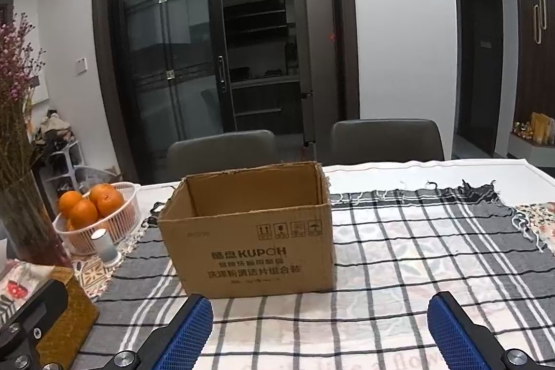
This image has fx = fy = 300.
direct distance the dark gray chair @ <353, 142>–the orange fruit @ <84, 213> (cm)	77.1
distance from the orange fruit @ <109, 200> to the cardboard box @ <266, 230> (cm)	44.2
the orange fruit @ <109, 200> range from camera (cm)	54.4
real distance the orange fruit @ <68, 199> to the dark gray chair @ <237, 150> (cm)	52.1
